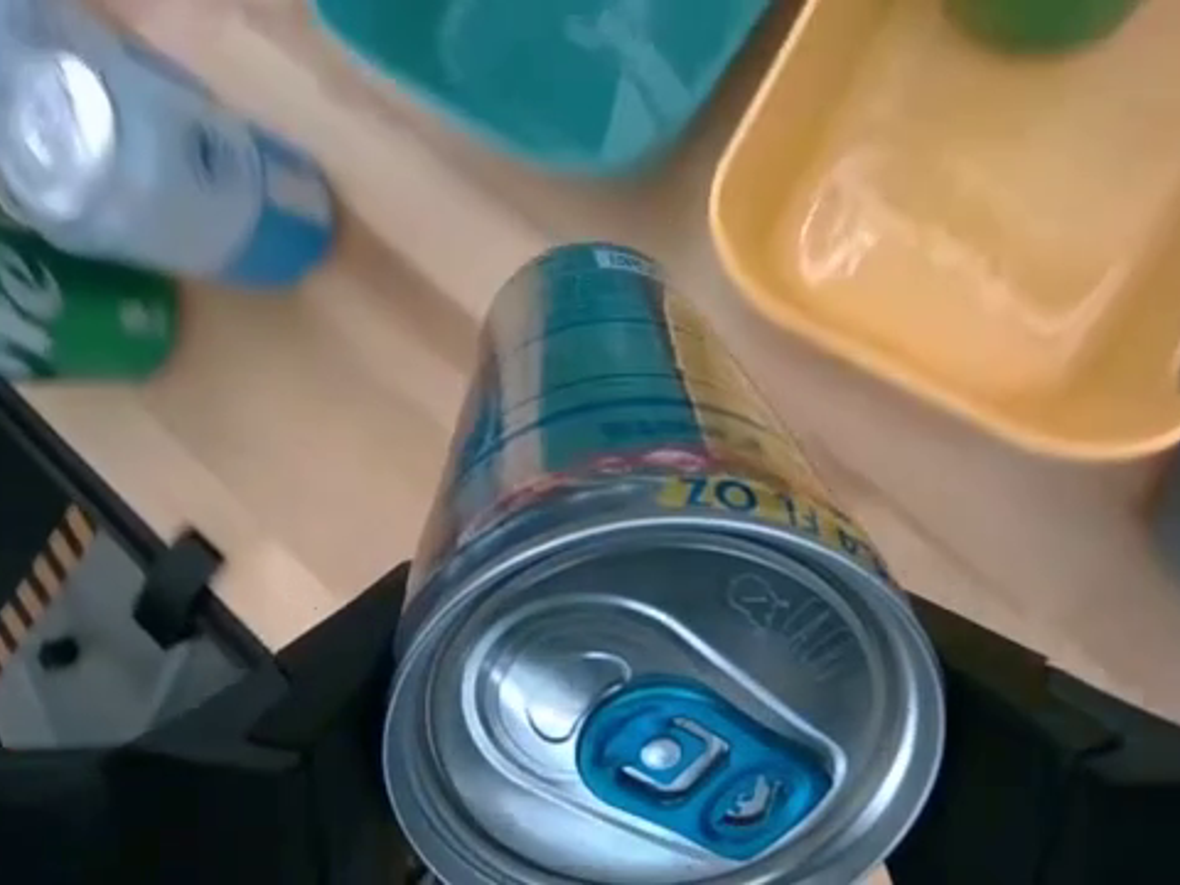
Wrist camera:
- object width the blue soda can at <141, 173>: 0.06 m
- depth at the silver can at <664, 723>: 0.07 m
